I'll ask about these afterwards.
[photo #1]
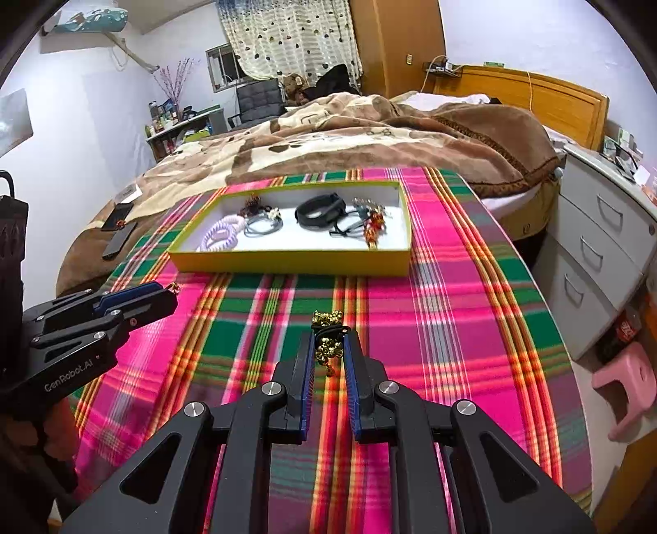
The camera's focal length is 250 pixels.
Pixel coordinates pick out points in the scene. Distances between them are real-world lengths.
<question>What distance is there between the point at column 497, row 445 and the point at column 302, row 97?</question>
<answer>about 102.3 inches</answer>
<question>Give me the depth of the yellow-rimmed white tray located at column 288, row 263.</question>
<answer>about 9.6 inches</answer>
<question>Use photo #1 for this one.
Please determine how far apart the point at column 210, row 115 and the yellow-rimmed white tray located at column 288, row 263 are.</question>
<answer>about 96.2 inches</answer>
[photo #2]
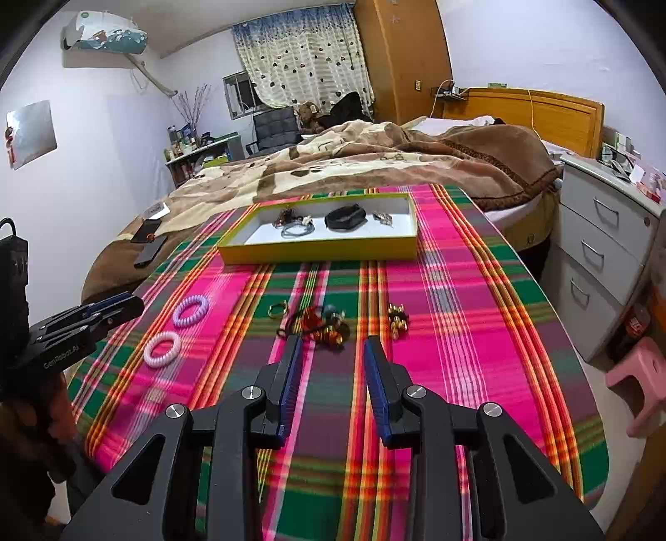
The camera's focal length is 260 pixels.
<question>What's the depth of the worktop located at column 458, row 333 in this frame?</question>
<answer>about 8.0 inches</answer>
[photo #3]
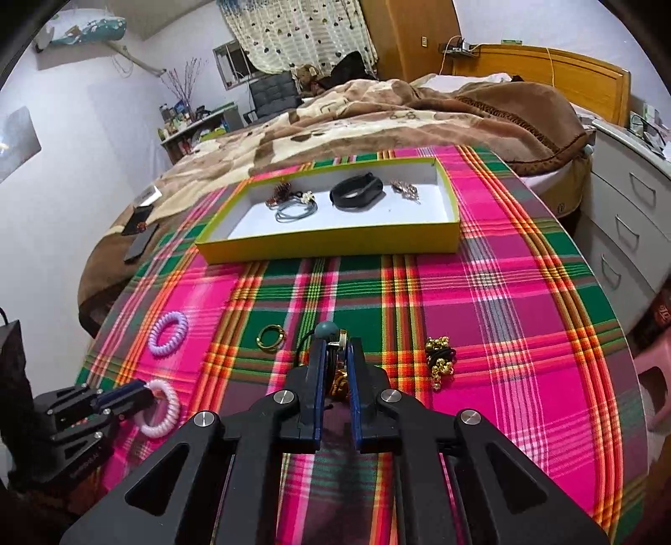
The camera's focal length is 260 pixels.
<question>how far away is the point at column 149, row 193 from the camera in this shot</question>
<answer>about 30.2 inches</answer>
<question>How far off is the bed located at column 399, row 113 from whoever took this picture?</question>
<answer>about 32.2 inches</answer>
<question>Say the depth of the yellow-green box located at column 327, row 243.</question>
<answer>about 9.1 inches</answer>
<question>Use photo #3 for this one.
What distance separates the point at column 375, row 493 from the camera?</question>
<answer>about 4.0 inches</answer>
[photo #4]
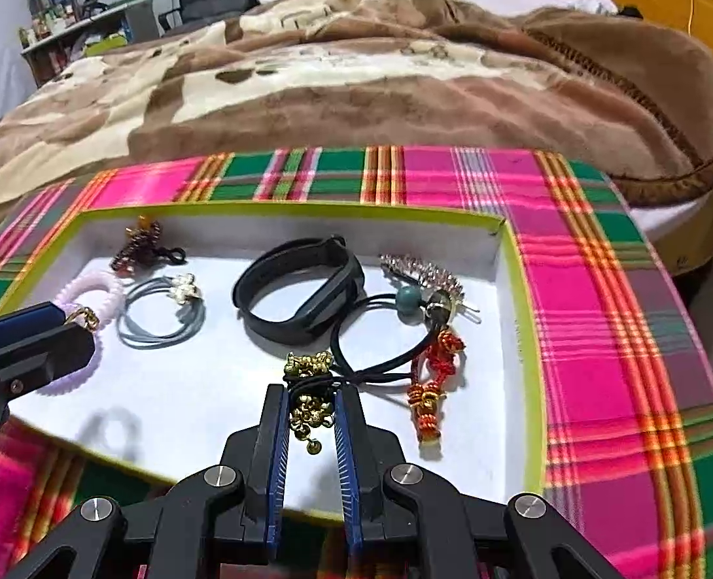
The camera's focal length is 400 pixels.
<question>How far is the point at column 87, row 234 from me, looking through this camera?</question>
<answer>about 9.5 inches</answer>
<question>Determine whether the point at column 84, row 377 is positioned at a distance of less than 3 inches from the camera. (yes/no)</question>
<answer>no</answer>
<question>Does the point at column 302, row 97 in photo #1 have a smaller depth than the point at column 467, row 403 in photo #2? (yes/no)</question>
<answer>no</answer>
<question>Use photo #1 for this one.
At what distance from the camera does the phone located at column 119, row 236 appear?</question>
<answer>about 22.0 inches</answer>
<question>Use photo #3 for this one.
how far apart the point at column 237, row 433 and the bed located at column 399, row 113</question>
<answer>about 41.7 inches</answer>
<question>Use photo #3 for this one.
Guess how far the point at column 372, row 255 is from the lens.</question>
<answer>about 9.1 inches</answer>
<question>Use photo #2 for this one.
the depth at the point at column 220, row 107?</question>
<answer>about 85.4 inches</answer>
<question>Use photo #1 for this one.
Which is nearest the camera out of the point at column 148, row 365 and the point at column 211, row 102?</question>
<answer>the point at column 148, row 365</answer>
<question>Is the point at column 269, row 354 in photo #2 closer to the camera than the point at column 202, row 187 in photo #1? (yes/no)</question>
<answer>yes</answer>
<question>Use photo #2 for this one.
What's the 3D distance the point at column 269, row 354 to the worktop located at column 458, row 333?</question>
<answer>about 6.7 inches</answer>
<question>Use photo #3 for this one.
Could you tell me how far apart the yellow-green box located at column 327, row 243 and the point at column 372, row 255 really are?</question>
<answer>about 1.6 inches</answer>
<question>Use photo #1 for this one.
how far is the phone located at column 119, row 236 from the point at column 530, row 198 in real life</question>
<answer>about 47.5 inches</answer>
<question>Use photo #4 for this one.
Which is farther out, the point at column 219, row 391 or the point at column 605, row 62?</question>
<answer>the point at column 605, row 62</answer>
